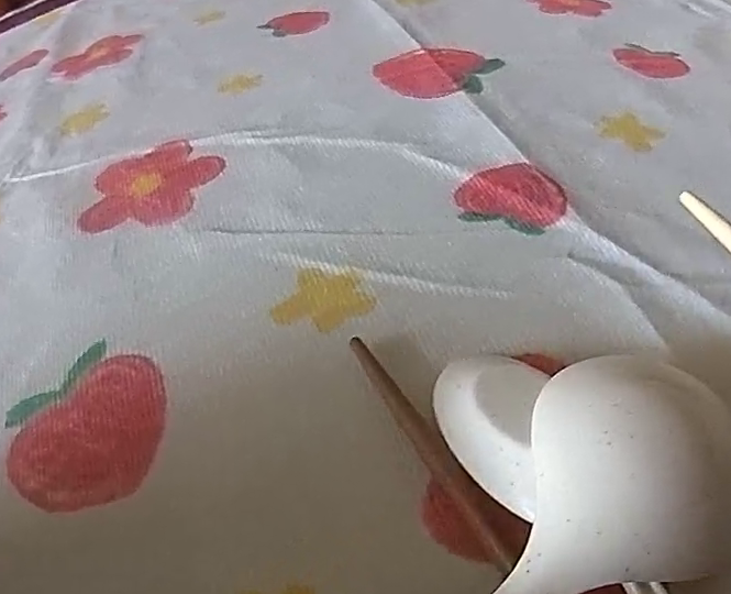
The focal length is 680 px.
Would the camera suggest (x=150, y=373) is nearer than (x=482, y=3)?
Yes

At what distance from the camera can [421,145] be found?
23.7cm

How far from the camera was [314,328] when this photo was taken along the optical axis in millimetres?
179

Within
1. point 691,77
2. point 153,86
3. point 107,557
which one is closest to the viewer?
point 107,557

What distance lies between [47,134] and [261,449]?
0.22 metres

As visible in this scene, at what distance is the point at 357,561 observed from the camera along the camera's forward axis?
5.19 inches

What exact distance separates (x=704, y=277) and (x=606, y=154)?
6.6 centimetres

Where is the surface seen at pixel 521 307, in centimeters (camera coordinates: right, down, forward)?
(4.1, 0.2, 17.7)

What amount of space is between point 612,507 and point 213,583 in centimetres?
8.4

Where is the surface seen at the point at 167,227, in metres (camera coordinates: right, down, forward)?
(-0.066, -0.026, 0.221)

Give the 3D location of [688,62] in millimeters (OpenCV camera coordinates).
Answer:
(145, -120, 284)

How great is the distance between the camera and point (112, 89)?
12.37 inches

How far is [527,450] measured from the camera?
0.13 meters

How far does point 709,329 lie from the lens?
0.17 metres

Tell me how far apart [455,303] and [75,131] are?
0.21 metres

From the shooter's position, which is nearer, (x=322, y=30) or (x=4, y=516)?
(x=4, y=516)

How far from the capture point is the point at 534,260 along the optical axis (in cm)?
18.9

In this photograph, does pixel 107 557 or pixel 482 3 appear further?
pixel 482 3

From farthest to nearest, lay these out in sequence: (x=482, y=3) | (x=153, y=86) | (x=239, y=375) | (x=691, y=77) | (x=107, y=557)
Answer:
(x=482, y=3) → (x=153, y=86) → (x=691, y=77) → (x=239, y=375) → (x=107, y=557)

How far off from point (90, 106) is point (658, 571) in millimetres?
310

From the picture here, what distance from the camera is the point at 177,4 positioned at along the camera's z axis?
0.40 m

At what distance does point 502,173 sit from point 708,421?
121 mm

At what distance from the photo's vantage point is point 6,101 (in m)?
0.34
